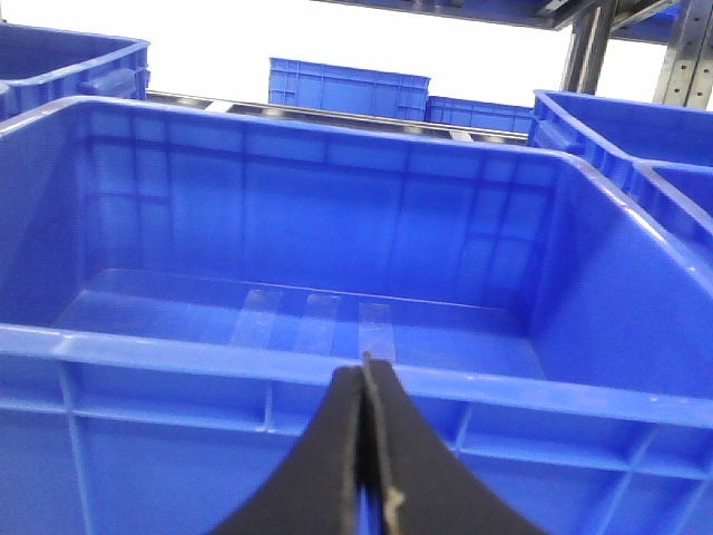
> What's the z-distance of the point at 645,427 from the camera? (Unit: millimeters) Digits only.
194
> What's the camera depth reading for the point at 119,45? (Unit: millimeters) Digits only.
745
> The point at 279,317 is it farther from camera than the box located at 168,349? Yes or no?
Yes.
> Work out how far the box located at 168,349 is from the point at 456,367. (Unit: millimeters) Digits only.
309
